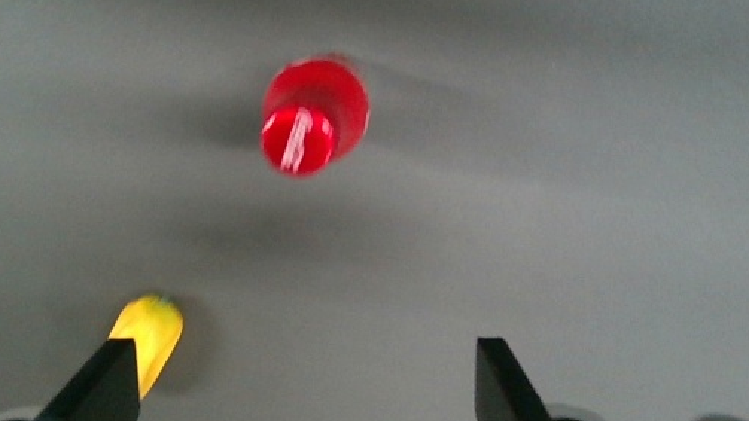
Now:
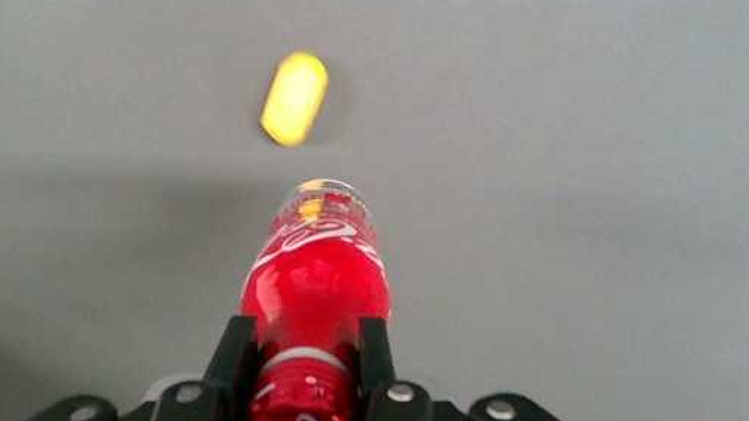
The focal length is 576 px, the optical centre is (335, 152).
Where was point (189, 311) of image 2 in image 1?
out of view
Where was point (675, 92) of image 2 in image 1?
[645, 383]
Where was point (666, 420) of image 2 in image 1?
out of view
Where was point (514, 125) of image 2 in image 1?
[427, 400]
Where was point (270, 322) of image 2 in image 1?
moved
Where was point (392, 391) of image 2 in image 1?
on the gripper
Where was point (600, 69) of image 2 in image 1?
[546, 344]
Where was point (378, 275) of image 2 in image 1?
moved
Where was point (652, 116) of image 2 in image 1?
[613, 409]
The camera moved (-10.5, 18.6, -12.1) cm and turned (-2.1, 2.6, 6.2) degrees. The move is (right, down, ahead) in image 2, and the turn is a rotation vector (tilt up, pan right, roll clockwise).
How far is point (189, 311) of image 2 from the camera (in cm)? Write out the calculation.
Match in image 1: out of view, so can't triangulate
Estimated depth ≈ 58.7 cm
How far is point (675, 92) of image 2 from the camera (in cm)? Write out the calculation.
Match in image 1: (645, 383)
Lens distortion: small
With the camera's turn undone = (645, 383) rotated by (2.1, -2.6, -6.2) degrees = (629, 322)
Parallax in y = 322 − 92 = 230 px
Pixels from centre = 322 − 152 = 170 px
Depth = (focal length × move down − pixels from centre × move ahead) ÷ parallax = (576 × 18.6 − 170 × (-12.1)) ÷ 230 = (10713.6 − (-2057)) ÷ 230 = 12770.6 ÷ 230 = 55.5 cm
